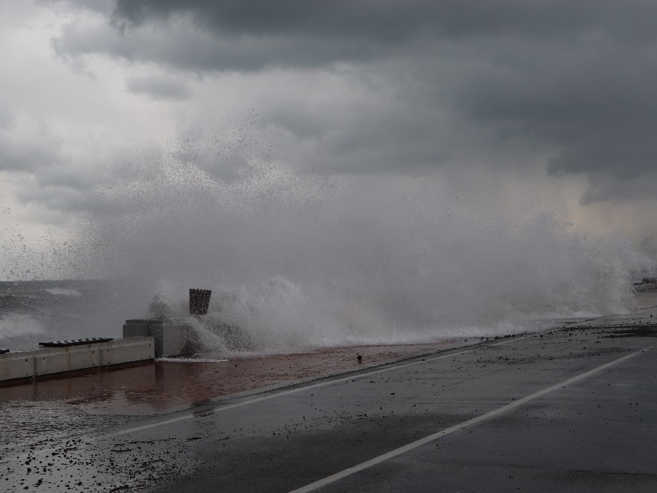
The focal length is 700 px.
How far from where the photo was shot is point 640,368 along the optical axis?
1287 centimetres

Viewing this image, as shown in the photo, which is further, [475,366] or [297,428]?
[475,366]

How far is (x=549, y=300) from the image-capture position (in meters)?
36.2

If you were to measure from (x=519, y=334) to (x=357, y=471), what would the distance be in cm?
1646

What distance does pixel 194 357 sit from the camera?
16.7m

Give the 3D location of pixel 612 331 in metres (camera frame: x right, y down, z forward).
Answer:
(8.64, 2.58, 21.67)

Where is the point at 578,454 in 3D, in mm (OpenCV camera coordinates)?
(2359, 1956, 6698)

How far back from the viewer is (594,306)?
117 feet

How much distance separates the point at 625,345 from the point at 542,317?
15.9 m

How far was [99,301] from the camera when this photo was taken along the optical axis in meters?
74.4

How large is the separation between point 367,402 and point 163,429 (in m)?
2.98

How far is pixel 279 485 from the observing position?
579 centimetres

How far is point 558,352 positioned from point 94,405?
33.7ft

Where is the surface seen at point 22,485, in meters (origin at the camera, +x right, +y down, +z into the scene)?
(-2.67, 2.09, 6.09)

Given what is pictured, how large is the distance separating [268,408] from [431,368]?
502cm

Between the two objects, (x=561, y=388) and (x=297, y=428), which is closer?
(x=297, y=428)

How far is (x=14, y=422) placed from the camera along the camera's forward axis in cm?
909

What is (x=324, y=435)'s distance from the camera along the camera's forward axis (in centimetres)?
778

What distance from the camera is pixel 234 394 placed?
1107 centimetres

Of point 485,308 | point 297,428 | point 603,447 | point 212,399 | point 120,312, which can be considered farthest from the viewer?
point 120,312

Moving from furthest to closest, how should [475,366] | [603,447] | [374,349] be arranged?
[374,349] > [475,366] > [603,447]

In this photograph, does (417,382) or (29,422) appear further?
(417,382)

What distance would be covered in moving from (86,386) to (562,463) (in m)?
8.53
